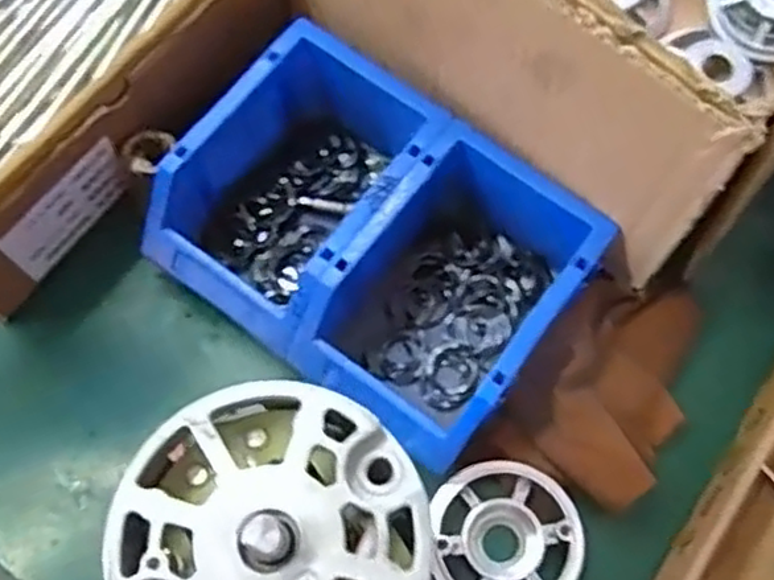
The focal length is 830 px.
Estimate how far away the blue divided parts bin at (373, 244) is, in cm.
46.2
